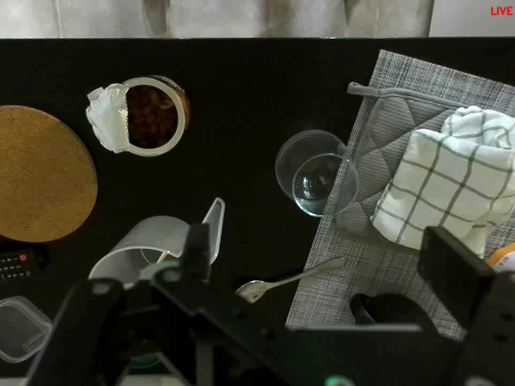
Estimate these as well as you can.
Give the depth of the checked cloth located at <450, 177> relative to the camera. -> 46.9 centimeters.
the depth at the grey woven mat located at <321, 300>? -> 59.1 centimeters.
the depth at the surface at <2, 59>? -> 45.3 centimeters.
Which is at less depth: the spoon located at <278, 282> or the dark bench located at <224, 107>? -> The dark bench.
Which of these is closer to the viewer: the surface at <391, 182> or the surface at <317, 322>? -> The surface at <391, 182>.
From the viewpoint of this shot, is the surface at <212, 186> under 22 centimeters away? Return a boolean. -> False
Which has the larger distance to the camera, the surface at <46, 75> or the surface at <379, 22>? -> The surface at <379, 22>.
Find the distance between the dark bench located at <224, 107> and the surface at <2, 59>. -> 26.8 centimeters.
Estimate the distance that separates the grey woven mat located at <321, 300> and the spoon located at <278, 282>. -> 7.4 centimeters.
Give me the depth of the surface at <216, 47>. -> 46.3 centimeters.
